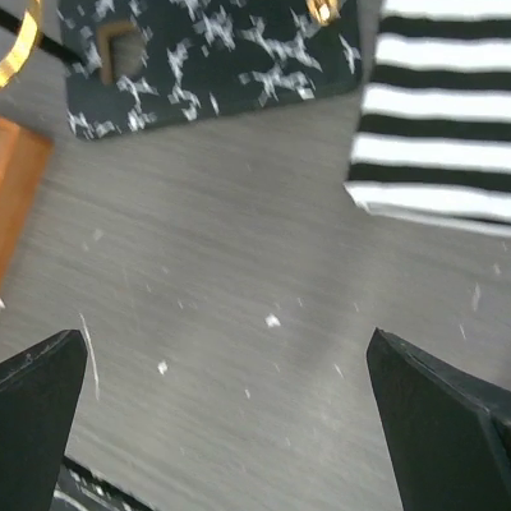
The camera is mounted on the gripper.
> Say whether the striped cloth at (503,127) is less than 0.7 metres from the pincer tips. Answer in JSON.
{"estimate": true}
